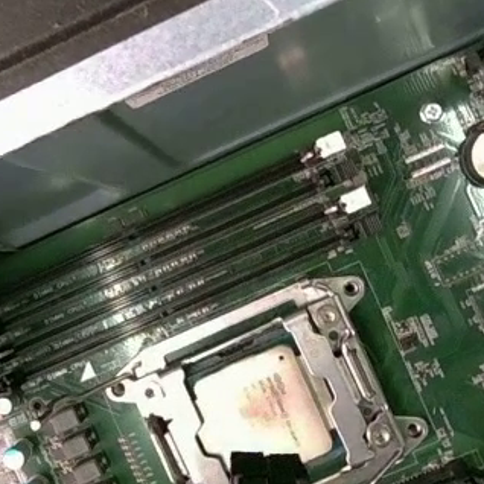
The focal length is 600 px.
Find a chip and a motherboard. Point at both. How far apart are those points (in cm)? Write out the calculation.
Chip: pixel (257, 405), depth ≈ 21.4 cm
Motherboard: pixel (396, 292), depth ≈ 21.8 cm
Offset across the image ≈ 6.4 cm
Depth offset = 21.8 - 21.4 = 0.4 cm
Total distance = √(offset across the image² + depth offset²) = √(6.4² + 0.4²) = 6.4 cm
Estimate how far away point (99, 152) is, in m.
0.14
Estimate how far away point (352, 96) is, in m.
0.21
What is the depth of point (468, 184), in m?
0.22
